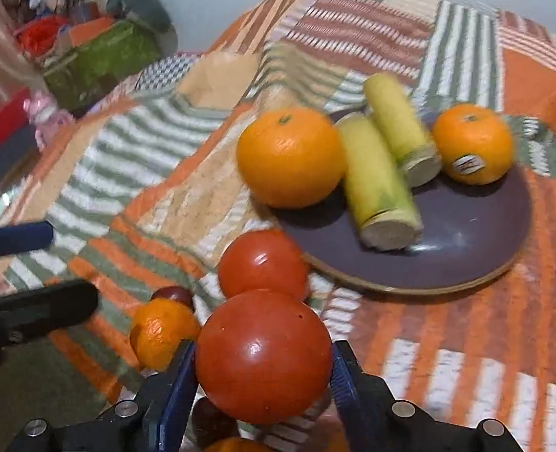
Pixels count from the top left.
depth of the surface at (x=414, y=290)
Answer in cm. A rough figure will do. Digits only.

14

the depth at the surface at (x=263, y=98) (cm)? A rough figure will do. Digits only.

29

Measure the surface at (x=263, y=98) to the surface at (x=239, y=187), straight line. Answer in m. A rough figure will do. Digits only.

0.11

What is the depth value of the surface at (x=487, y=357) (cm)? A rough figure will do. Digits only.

12

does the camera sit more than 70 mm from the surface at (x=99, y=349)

yes

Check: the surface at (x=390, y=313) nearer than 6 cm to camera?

no

